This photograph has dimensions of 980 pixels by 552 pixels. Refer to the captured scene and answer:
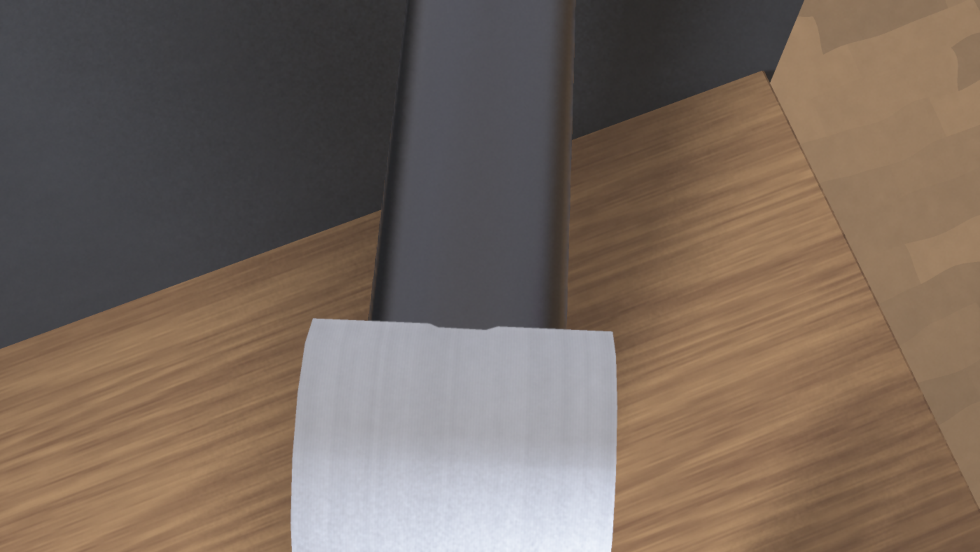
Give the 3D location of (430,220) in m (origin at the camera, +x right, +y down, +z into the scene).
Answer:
(-0.014, -0.013, 0.373)

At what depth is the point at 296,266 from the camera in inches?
42.69

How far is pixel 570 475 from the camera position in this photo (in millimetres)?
328

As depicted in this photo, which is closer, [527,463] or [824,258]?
[527,463]

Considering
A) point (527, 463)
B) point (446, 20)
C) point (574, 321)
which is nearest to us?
point (527, 463)

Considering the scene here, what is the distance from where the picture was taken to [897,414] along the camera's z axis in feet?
3.47

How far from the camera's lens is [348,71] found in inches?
34.81

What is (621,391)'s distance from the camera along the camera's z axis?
1.06 meters

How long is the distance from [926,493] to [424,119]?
28.87 inches

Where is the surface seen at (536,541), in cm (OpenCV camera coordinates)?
(1.0, 5.5, 33.1)

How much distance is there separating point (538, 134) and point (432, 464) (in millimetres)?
101

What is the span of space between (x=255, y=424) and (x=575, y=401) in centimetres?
74.1

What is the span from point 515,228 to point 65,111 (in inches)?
19.25

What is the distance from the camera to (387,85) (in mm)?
920

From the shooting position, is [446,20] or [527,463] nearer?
[527,463]

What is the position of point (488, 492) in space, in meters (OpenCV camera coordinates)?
(0.000, 0.044, 0.329)

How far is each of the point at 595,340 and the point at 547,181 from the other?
0.06m

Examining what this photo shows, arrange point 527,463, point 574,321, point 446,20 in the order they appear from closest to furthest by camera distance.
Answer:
point 527,463 < point 446,20 < point 574,321

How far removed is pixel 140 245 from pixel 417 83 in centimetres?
62.2

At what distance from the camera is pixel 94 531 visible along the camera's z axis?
3.371ft

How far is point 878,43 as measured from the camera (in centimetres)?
208.5

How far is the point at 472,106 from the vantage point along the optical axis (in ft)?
1.29
